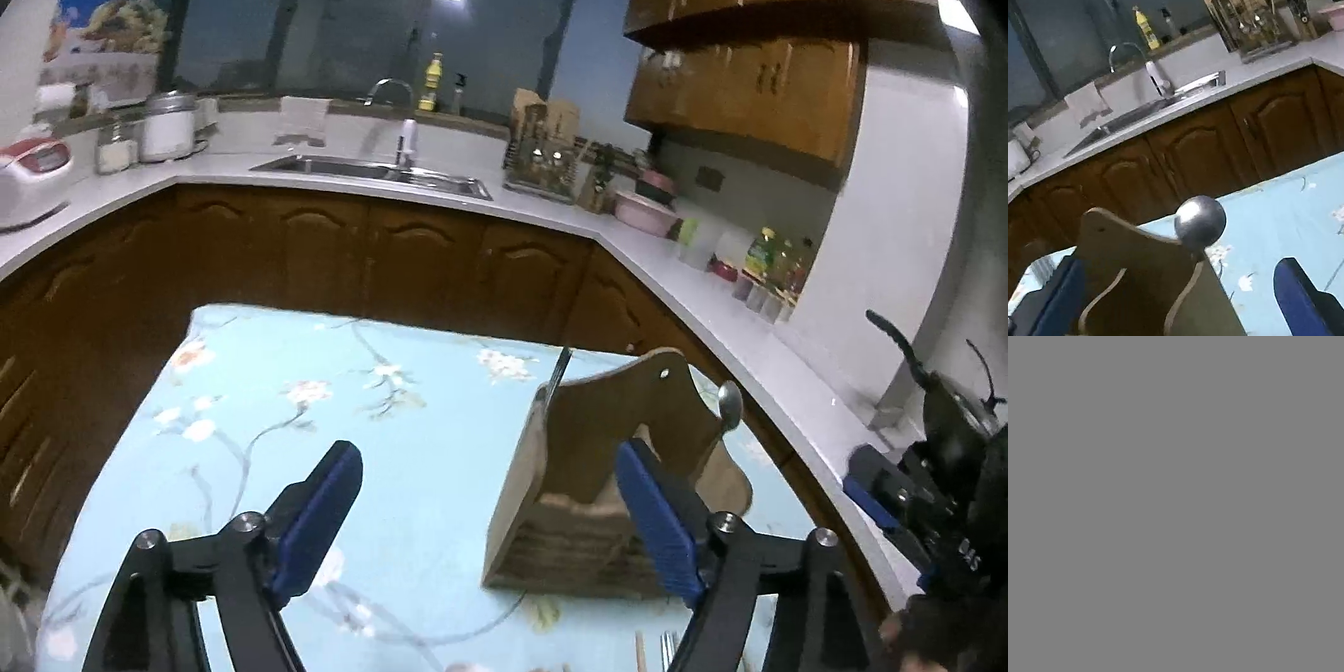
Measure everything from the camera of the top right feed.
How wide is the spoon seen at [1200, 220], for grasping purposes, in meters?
0.036 meters
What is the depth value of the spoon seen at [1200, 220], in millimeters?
207 millimeters
